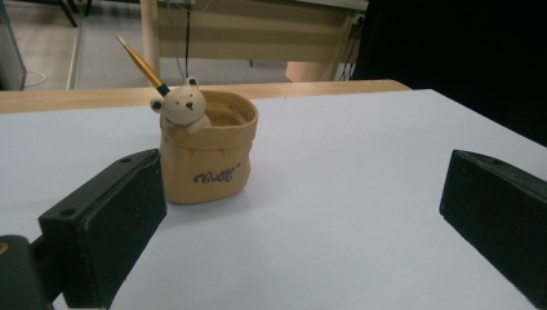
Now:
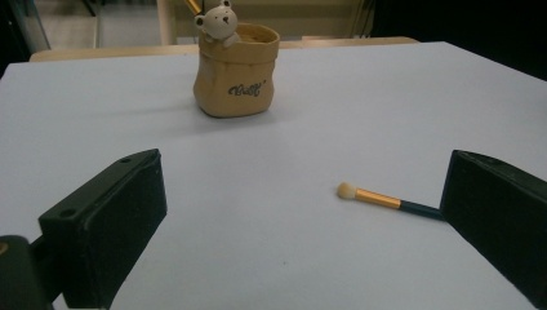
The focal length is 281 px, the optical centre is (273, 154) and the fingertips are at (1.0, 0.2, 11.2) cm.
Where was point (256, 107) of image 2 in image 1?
[228, 191]
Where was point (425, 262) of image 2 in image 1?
out of view
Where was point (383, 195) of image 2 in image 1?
out of view
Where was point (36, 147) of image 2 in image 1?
out of view
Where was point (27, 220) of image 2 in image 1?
out of view
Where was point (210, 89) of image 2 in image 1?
[173, 178]
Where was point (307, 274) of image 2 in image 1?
out of view
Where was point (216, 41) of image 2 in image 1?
[178, 127]
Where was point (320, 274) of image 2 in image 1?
out of view
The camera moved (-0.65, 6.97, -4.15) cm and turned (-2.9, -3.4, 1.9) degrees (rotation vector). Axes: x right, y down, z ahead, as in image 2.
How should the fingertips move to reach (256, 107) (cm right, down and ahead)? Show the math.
Match in image 1: (228, 191)
Lens distortion: small
With the camera's turn undone = (228, 191) rotated by (2.9, 3.4, -1.9) degrees = (246, 178)
Disparity in y = 178 - 107 = 71 px
Pixels from centre = 178 - 154 = 24 px
Depth = (focal length * move down - pixels from centre * move ahead) / disparity = (281 * 6.97 - 24 * (-4.15)) / 71 = (1958.57 - (-99.6)) / 71 = 2058.17 / 71 = 29.0 cm
Right of the camera = (x - centre x) * depth / focal length = (256 - 273) * 29.0 / 281 = -1.8 cm
Down from the camera = (y - centre y) * depth / focal length = (107 - 154) * 29.0 / 281 = -4.9 cm
Offset = (right, down, depth) - fingertips = (-1.8, -4.9, 29.0) - (1.0, 0.2, 11.2) = (-2.8, -5.1, 17.8) cm
Would closing now pinch that exact spot? no
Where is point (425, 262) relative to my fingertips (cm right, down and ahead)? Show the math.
Match in image 1: out of view, so can't triangulate
Depth by eye: about 18.4 cm
Right of the camera = (x - centre x) * depth / focal length = (425 - 273) * 18.4 / 281 = 10.0 cm
Down from the camera = (y - centre y) * depth / focal length = (262 - 154) * 18.4 / 281 = 7.1 cm
Offset = (right, down, depth) - fingertips = (10.0, 7.1, 18.4) - (1.0, 0.2, 11.2) = (9.0, 6.9, 7.2) cm
Would closing now pinch that exact spot? no
